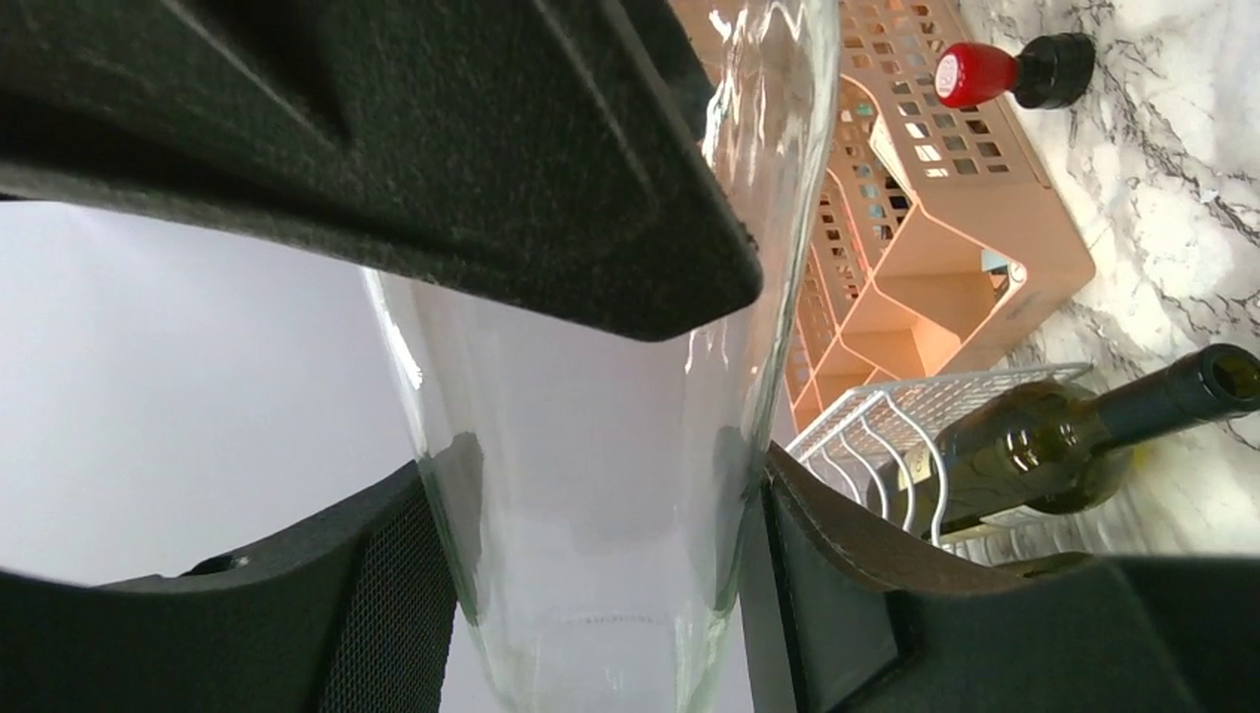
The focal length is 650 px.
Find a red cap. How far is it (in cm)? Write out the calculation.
Pixel: (978, 70)
Opposite edges: (976, 43), (976, 104)
Size in pixels = 104 − 43 = 61 px
Physical size ≈ 3.2 cm
Depth = focal length × physical size ÷ size in pixels = 650 × 3.2 ÷ 61 = 34.1 cm
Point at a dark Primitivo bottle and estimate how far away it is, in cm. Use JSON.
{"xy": [1034, 452], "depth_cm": 33.9}
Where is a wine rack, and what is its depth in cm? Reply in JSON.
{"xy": [886, 416], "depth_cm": 39.5}
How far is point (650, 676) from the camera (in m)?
0.117
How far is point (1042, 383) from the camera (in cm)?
35.3
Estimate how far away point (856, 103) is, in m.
0.546
